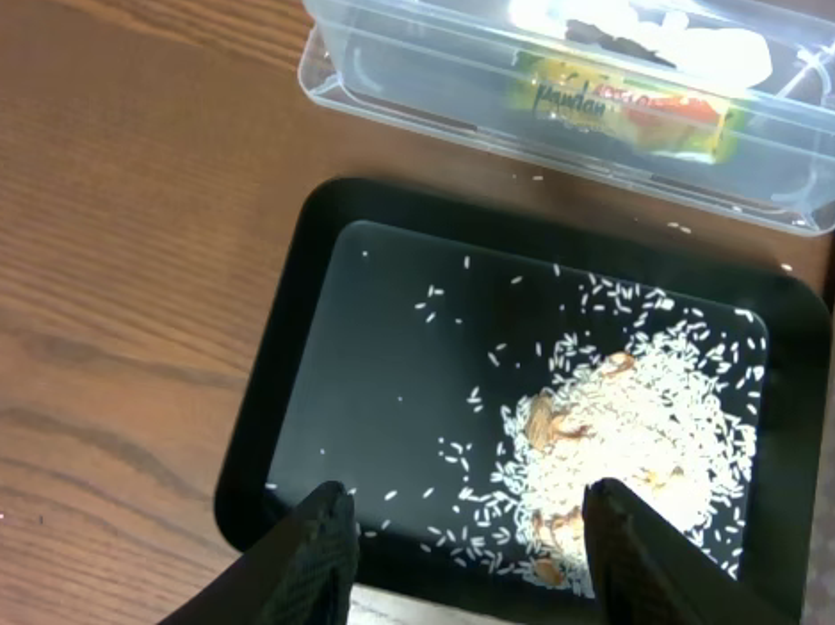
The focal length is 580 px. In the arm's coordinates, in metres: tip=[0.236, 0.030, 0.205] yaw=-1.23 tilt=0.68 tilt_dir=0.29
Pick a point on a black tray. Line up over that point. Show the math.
Black tray: at (362, 381)
Where the gripper would land: (443, 461)
Gap right in the image ≈ -0.044 m
Gap up in the image ≈ 0.041 m
Image right, in the arm's axes = (cos(yaw), sin(yaw)) = (cos(-1.23), sin(-1.23)) = (0.334, -0.942)
Image up, in the arm's axes = (-sin(yaw), cos(yaw)) = (0.942, 0.334)
Move = gap right · image right + gap up · image up = -0.044 · (0.334, -0.942) + 0.041 · (0.942, 0.334) = (0.024, 0.055) m
Target = tip + move = (0.236, 0.030) + (0.024, 0.055) = (0.260, 0.085) m
Length of the move = √(0.024² + 0.055²) = 0.060 m
Lined up before the move (within 0.02 m)? 0.060 ≥ 0.02, so no
